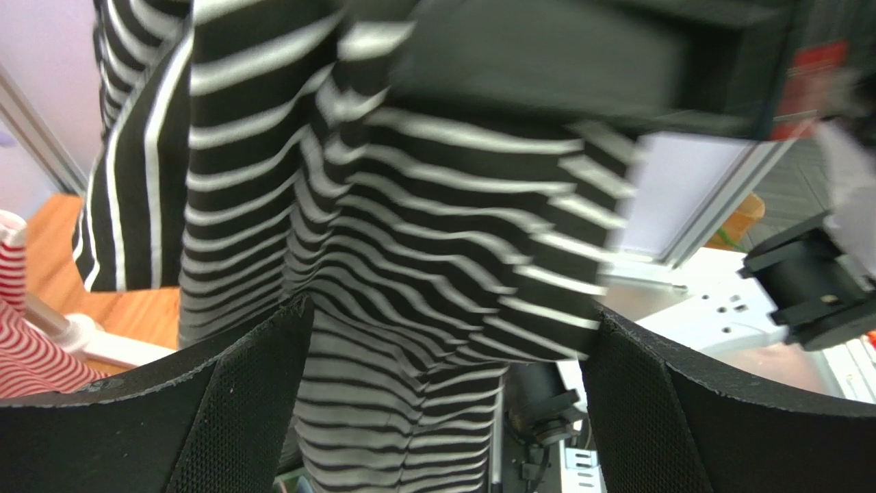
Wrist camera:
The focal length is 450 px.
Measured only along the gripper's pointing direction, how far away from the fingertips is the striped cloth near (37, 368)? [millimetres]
81 millimetres

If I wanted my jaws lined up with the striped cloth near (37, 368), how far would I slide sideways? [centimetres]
Left 35.1 centimetres

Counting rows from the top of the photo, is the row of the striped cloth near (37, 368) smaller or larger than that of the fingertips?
Larger

